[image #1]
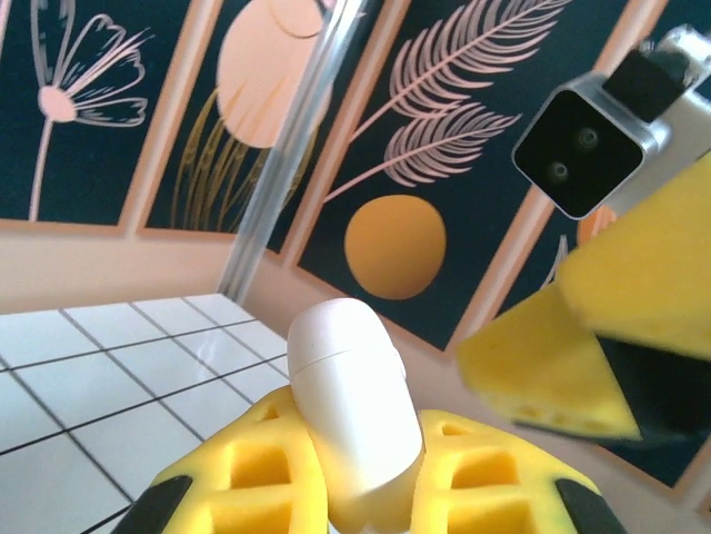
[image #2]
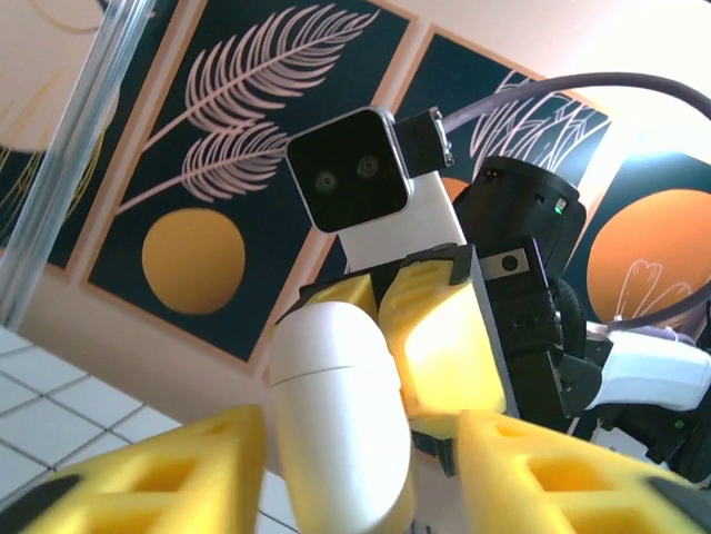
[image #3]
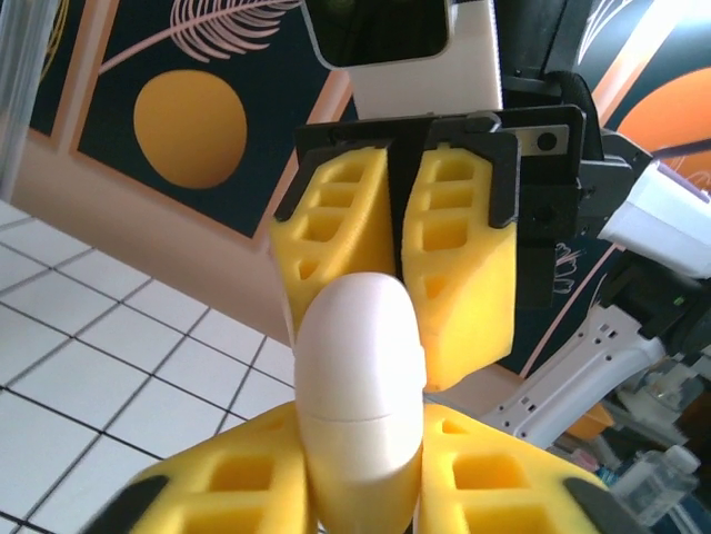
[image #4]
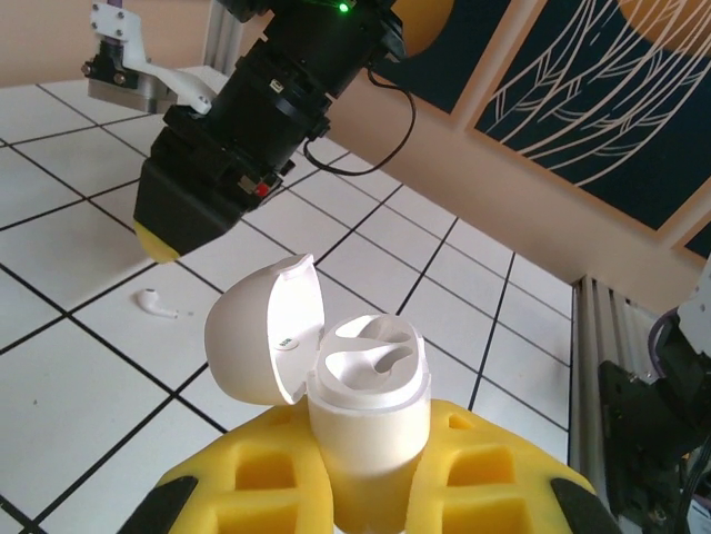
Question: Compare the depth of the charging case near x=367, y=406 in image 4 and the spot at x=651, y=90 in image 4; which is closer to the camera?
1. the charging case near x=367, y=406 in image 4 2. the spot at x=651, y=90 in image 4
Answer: 1. the charging case near x=367, y=406 in image 4

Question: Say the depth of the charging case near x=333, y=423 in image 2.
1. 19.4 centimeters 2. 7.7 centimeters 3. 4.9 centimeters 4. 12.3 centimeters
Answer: 2. 7.7 centimeters

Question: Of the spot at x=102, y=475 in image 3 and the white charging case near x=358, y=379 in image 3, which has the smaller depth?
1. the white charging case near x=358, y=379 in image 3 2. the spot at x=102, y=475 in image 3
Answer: 1. the white charging case near x=358, y=379 in image 3

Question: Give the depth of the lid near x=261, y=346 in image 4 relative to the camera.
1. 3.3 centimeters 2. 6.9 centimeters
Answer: 2. 6.9 centimeters

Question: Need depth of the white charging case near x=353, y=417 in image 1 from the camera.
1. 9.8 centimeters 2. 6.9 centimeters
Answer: 2. 6.9 centimeters

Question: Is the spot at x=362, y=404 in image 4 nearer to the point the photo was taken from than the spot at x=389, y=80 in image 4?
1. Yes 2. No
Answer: 1. Yes

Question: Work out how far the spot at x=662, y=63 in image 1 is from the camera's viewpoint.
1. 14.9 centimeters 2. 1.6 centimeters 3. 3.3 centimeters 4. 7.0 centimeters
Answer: 1. 14.9 centimeters

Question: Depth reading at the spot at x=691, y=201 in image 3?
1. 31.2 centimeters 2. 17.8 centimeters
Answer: 1. 31.2 centimeters

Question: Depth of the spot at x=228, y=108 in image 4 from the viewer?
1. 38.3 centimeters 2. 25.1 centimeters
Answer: 2. 25.1 centimeters

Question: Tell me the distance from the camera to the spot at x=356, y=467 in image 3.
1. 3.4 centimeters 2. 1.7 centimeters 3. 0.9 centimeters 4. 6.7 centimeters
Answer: 4. 6.7 centimeters

